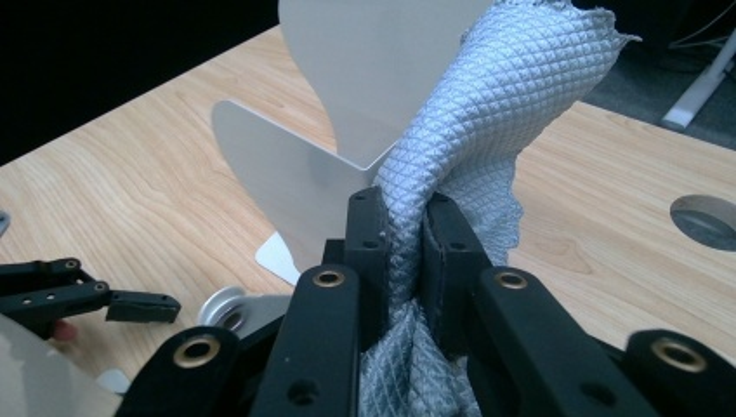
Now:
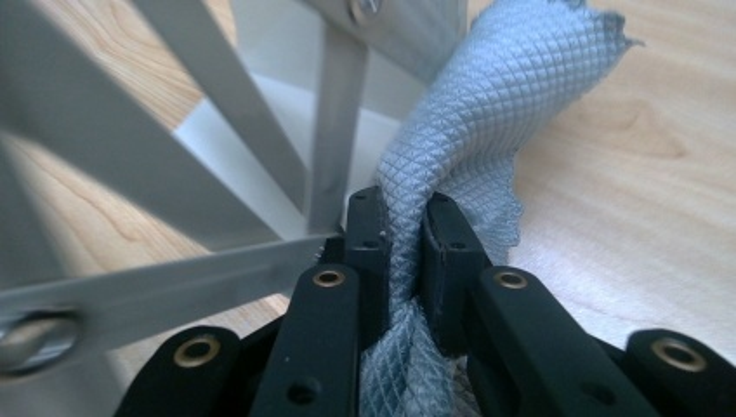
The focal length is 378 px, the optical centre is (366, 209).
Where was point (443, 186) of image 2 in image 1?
moved
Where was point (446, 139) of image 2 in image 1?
moved
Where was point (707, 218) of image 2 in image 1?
[601, 308]
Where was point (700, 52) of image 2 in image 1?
[603, 215]
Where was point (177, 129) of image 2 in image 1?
[284, 223]
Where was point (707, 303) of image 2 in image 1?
hidden
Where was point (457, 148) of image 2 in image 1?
moved
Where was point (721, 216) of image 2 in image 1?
[608, 308]
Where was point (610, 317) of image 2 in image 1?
hidden
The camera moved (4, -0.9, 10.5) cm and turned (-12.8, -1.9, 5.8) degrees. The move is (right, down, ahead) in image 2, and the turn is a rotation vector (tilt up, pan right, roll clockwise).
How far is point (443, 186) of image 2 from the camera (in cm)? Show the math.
In image 1: it moved, so can't triangulate
Estimated depth ≈ 10.9 cm
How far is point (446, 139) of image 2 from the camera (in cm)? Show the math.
In image 1: it moved, so can't triangulate
Estimated depth ≈ 9.6 cm
